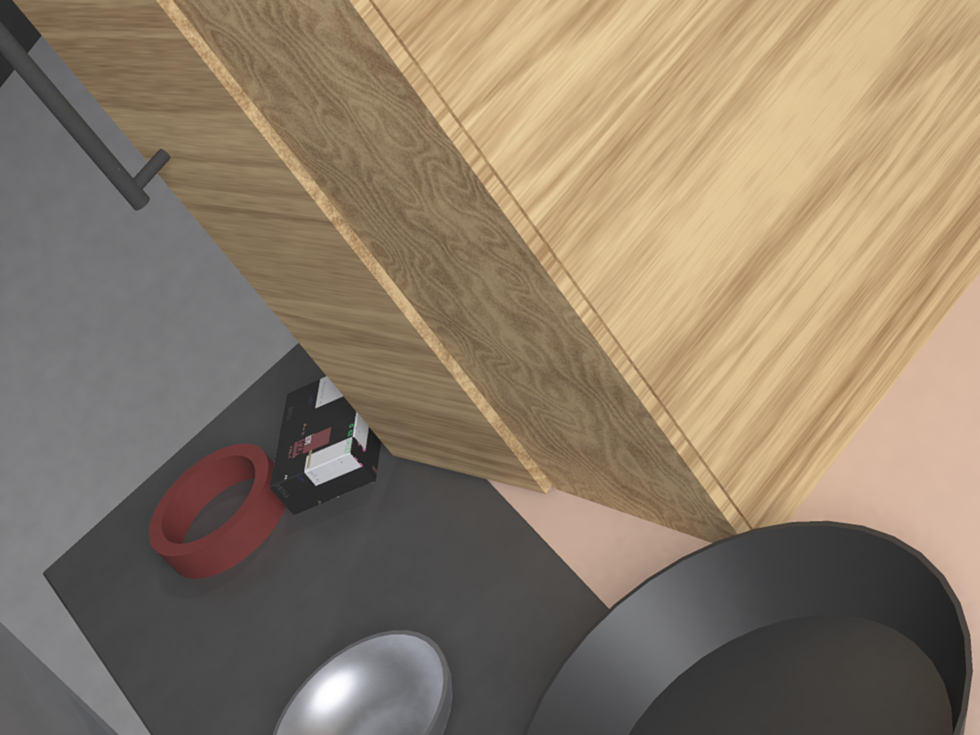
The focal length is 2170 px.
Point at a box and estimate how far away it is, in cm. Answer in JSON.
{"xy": [322, 448], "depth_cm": 139.5}
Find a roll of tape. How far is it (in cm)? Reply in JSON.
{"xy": [198, 494], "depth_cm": 147.7}
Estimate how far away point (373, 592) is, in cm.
130.8
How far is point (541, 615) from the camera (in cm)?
120.9
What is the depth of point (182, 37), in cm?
108.8
